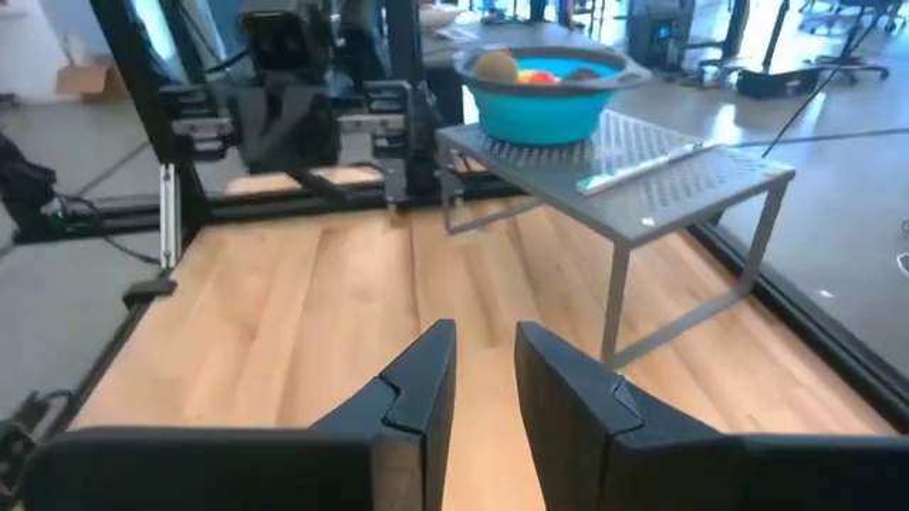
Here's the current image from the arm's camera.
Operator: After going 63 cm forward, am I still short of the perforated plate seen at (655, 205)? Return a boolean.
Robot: false
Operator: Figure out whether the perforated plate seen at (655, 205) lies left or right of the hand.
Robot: right
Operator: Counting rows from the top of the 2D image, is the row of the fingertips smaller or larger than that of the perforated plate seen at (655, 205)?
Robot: larger
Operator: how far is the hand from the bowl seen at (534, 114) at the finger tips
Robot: 0.409 m
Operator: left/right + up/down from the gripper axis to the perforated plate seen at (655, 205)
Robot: right by 0.167 m and down by 0.042 m
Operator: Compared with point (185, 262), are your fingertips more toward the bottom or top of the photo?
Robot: bottom
